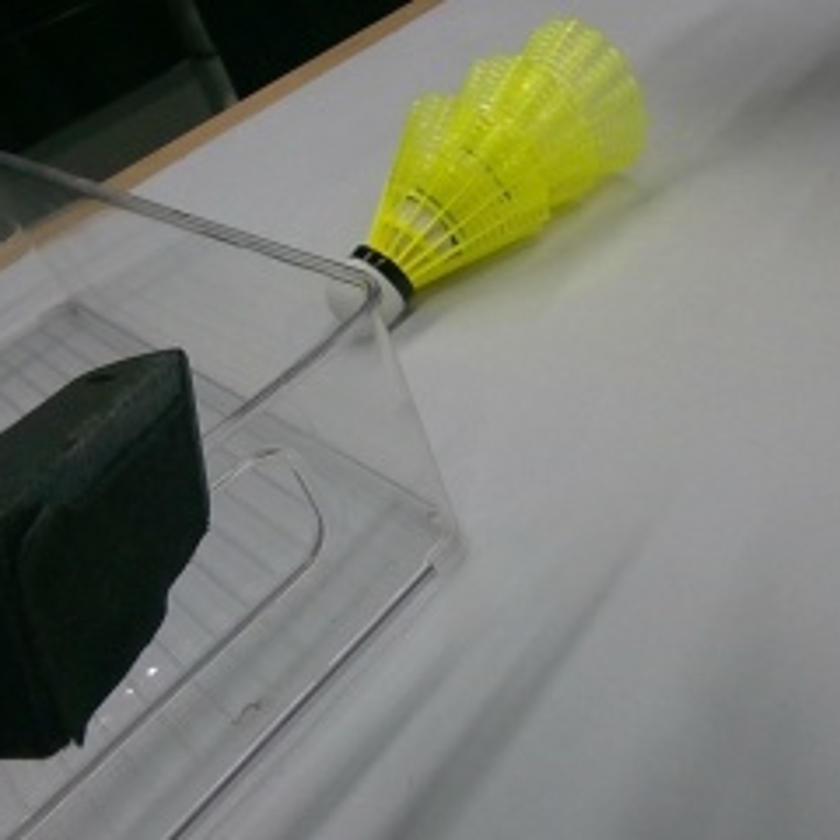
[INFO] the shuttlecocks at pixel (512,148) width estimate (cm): 5.7
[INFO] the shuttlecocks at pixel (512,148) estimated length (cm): 11.5
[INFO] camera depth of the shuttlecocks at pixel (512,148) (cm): 26.8
